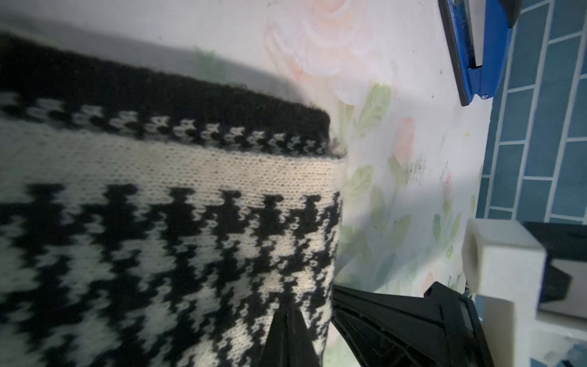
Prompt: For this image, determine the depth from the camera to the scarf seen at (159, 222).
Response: 8.2 cm

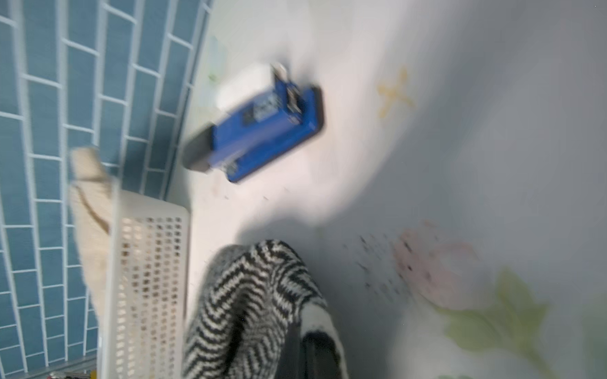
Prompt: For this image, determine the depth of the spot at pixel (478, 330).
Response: 9.6 cm

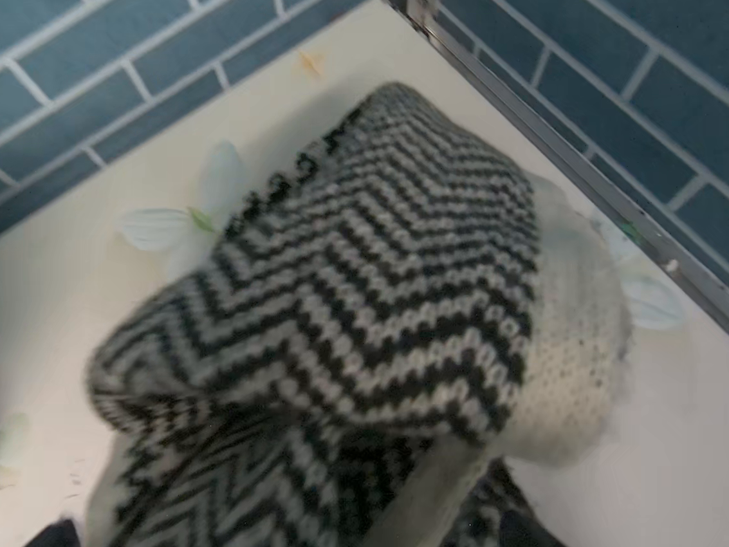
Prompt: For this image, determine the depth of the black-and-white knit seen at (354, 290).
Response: 10.7 cm

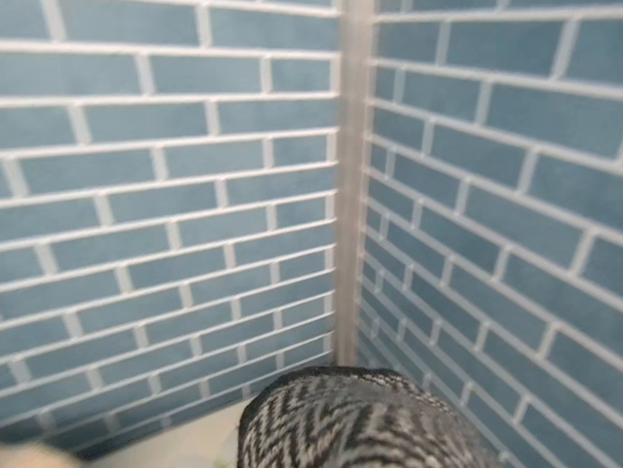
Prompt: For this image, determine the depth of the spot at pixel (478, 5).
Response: 32.8 cm

